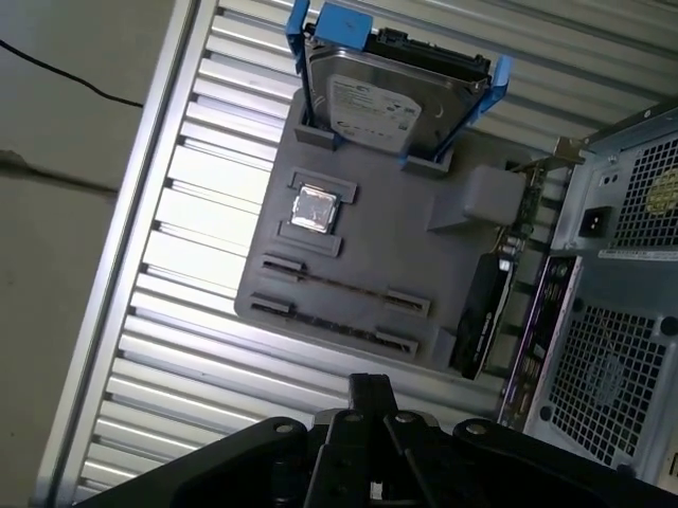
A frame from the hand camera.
Compute the depth difference, the spot at (x=107, y=54) minus the spot at (x=272, y=157). Roughly is fine. Tell me briefly. 78 cm more distance.
How far off is the spot at (x=37, y=289) from whoever took this picture? Roughly is fine. Tell me briefly. Roughly 115 cm.
camera to the spot at (x=366, y=237) distance pls
Roughly is fine. Tell me briefly. Somewhere near 36 cm.
i need the depth for the spot at (x=198, y=228)
Roughly is fine. Tell me briefly. The depth is 37 cm.
